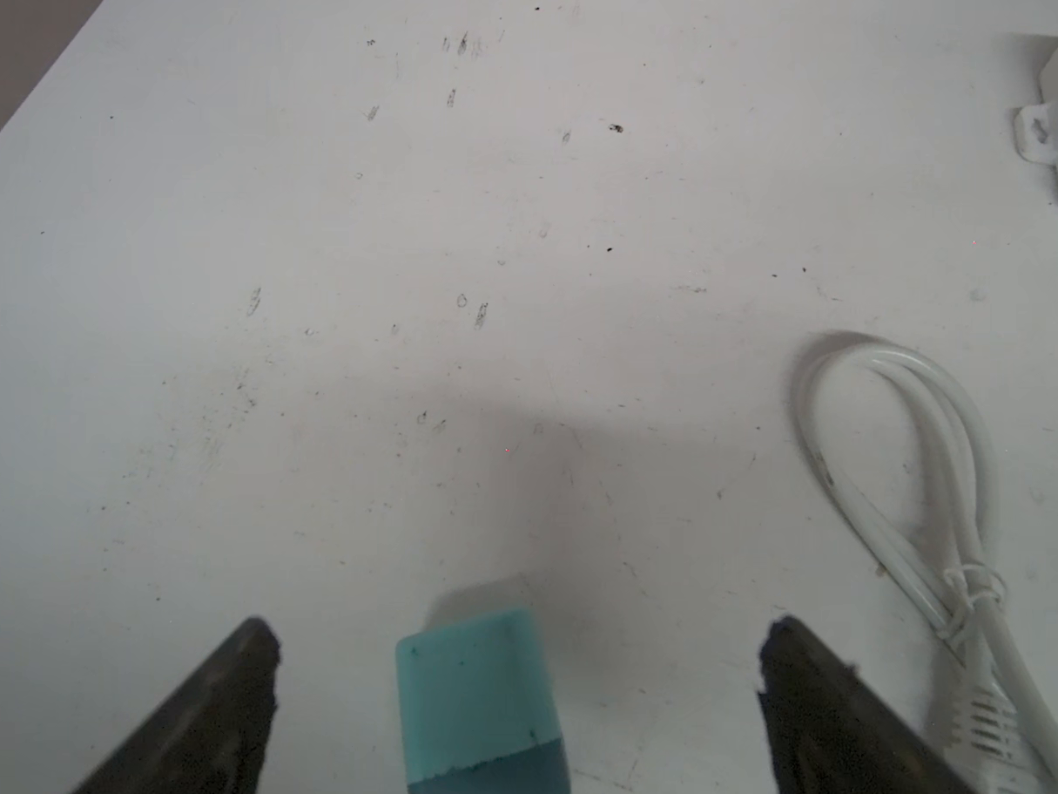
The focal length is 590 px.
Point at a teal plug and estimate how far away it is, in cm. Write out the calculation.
Position in the image: (477, 725)
Endpoints: (403, 741), (557, 714)
Span in the image = sqrt((557 - 403)^2 + (741 - 714)^2) = 156 px
True span: about 4.1 cm
Distance = focal length * true span / span in the image = 590 * 4.1 / 156 = 15.5 cm
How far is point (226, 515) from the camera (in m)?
0.212
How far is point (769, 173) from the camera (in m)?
0.258
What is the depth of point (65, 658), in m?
0.195
